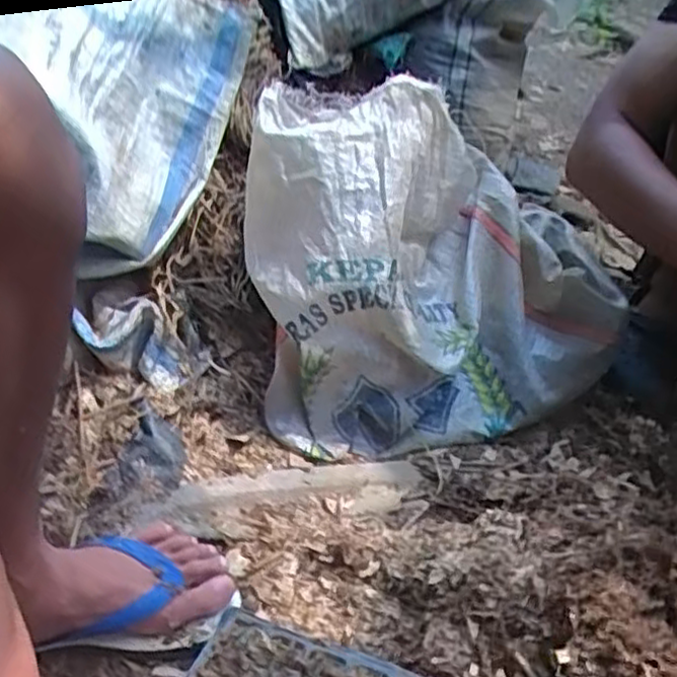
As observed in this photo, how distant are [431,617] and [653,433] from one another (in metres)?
0.407

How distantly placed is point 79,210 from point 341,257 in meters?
0.420

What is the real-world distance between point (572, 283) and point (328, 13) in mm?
601

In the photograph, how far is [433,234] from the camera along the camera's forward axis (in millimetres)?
953

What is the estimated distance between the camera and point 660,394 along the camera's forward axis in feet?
3.158

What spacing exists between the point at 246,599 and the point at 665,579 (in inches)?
14.66

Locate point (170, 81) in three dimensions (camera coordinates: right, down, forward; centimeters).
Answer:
(-22.2, -33.9, 95.6)

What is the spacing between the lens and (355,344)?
0.817 m

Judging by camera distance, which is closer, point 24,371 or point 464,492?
point 24,371

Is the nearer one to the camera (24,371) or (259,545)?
(24,371)

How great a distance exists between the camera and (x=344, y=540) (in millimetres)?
727

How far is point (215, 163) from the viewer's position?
0.978m

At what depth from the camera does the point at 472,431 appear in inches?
34.35

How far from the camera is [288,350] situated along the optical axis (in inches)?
32.16

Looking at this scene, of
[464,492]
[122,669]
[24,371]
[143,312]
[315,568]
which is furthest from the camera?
[143,312]

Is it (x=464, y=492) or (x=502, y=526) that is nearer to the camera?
(x=502, y=526)

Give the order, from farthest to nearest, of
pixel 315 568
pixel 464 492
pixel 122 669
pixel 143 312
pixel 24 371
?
pixel 143 312, pixel 464 492, pixel 315 568, pixel 122 669, pixel 24 371

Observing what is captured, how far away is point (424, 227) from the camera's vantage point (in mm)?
922

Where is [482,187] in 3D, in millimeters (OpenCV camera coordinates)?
(194, -202, 973)

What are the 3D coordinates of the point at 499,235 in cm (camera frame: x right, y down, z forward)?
(21.0, -13.5, 94.8)

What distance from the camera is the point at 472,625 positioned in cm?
60.2

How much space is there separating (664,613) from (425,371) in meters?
0.360

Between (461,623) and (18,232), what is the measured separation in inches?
18.22
